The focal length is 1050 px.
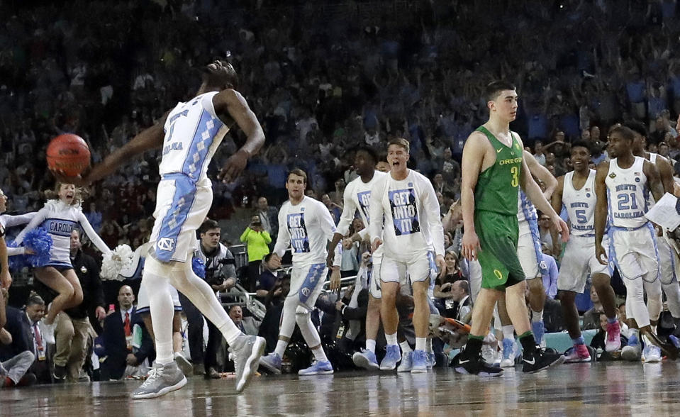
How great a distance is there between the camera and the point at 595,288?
11242 millimetres

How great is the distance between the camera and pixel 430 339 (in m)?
11.9

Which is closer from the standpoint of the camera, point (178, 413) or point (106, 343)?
point (178, 413)

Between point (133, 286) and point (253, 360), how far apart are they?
7.95 meters

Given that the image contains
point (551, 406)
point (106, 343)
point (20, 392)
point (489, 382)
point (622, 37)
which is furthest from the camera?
point (622, 37)

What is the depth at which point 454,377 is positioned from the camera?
28.6 ft

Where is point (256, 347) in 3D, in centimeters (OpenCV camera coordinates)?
(-55, 91, 687)

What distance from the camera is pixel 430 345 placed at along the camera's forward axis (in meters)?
11.9

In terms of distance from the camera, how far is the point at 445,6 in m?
25.7

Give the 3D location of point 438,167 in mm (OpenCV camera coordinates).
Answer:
(1867, -786, 19906)

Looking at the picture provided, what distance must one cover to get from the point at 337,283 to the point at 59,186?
147 inches

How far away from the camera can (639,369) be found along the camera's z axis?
862 centimetres

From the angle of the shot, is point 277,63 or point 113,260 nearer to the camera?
point 113,260

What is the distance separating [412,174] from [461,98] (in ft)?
39.0

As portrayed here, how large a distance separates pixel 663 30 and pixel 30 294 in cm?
1445

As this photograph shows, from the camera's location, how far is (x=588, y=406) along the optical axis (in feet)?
15.3

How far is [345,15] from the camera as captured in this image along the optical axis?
86.0ft

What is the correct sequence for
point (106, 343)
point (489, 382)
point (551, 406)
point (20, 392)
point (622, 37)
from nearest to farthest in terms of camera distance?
1. point (551, 406)
2. point (489, 382)
3. point (20, 392)
4. point (106, 343)
5. point (622, 37)

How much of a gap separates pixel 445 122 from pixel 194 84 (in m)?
6.84

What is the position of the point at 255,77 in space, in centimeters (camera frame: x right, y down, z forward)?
(-200, -311, 2497)

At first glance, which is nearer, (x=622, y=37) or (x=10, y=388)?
(x=10, y=388)

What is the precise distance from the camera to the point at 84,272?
45.3 ft

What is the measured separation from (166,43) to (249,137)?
2000 cm
